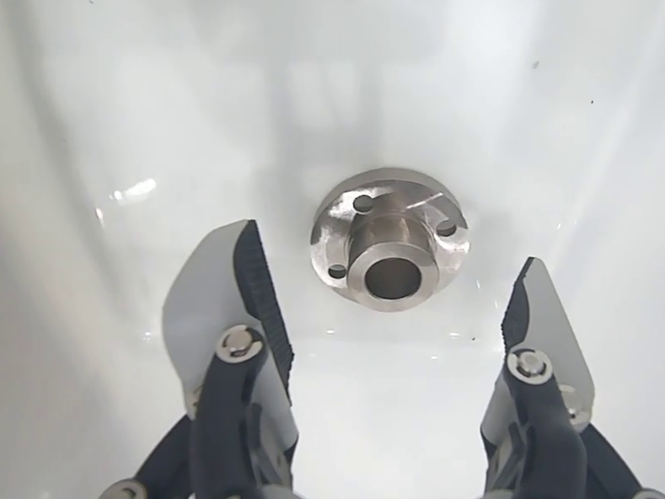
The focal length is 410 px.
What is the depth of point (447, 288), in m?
0.165
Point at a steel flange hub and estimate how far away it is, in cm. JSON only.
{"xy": [389, 243], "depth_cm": 12.5}
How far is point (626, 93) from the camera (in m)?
0.121
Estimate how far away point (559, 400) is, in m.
0.083
